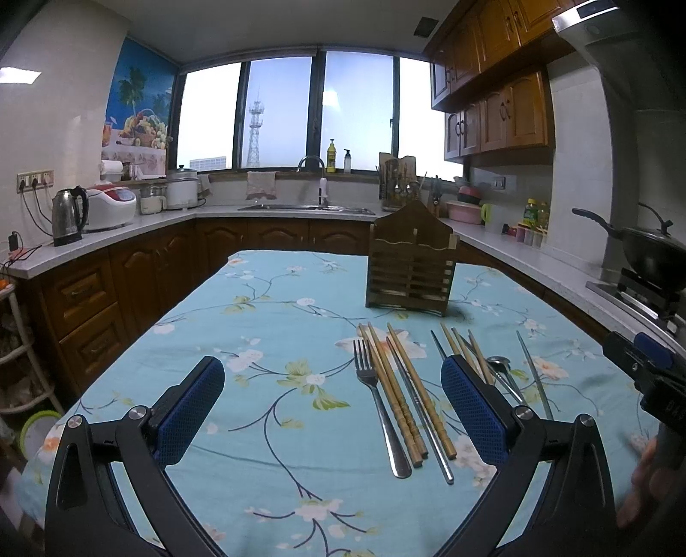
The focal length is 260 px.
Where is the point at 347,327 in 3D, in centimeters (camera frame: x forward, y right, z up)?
(37.8, 2.5, -6.7)

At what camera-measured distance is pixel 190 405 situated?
0.243ft

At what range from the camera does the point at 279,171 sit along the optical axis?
1.896 m

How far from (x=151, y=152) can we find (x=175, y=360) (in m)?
2.238

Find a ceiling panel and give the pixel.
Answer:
[19,76]

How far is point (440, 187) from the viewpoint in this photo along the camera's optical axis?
1.671m

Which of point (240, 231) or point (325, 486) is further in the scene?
point (240, 231)

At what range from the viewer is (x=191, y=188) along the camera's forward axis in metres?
1.669

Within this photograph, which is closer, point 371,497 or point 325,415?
point 371,497

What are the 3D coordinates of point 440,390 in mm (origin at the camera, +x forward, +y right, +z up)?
(251, 119, -118)

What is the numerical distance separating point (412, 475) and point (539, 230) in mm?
1215

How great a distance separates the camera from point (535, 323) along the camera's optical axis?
0.387 m

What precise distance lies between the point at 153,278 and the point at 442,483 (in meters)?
1.352

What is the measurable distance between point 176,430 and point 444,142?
7.476 feet

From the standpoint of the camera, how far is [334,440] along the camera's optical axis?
0.632 ft

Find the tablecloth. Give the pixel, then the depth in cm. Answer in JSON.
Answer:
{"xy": [274, 309], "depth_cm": 42.2}

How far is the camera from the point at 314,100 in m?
1.829

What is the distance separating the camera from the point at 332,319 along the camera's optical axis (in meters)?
0.401

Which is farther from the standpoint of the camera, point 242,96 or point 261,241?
point 242,96

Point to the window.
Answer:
(287, 112)
